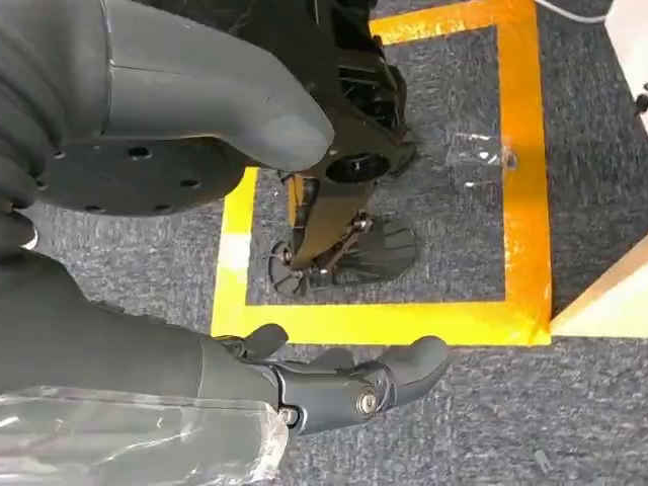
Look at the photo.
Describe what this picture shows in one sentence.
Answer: Looking down past grey robotic fingers, a black mechanical leg and foot stand on dark grey carpet inside a rectangle marked with yellow-orange tape.
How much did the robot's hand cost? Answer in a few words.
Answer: Can't tell from the photo
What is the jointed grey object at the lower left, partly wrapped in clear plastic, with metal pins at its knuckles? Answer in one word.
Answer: Finger
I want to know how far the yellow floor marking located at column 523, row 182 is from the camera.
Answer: Roughly 0.623 m.
